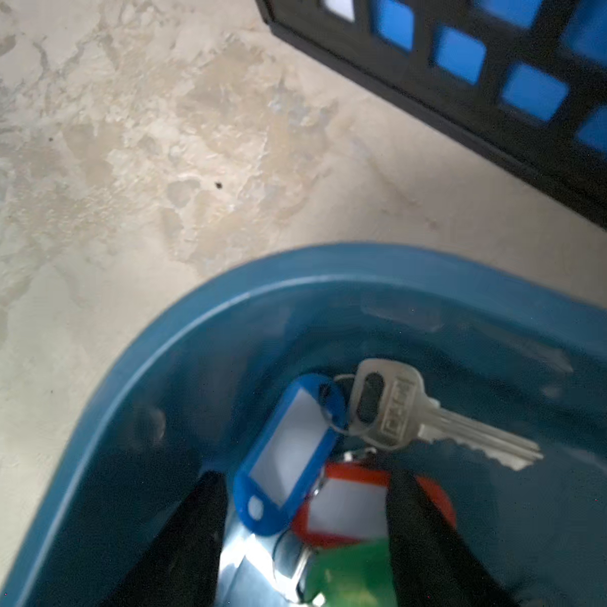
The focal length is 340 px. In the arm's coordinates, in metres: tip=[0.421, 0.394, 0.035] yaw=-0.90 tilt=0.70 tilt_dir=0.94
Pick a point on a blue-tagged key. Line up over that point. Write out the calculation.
Blue-tagged key: pixel (276, 477)
Where the gripper would land: (312, 488)
Error right in the image ~ -0.011 m
Error up in the image ~ 0.002 m
Image right, in the arm's axes = (cos(yaw), sin(yaw)) = (cos(-0.90), sin(-0.90)) = (0.622, -0.783)
Image up, in the arm's axes = (-sin(yaw), cos(yaw)) = (0.783, 0.622)
Move = error right * image right + error up * image up = -0.011 * (0.622, -0.783) + 0.002 * (0.783, 0.622) = (-0.005, 0.010) m
New position = tip + move = (0.421, 0.394) + (-0.005, 0.010) = (0.416, 0.404) m
Length of the move = sqrt((-0.005)**2 + 0.010**2) = 0.011 m
Lined up before moving (within 0.02 m)? 0.011 < 0.02, so yes
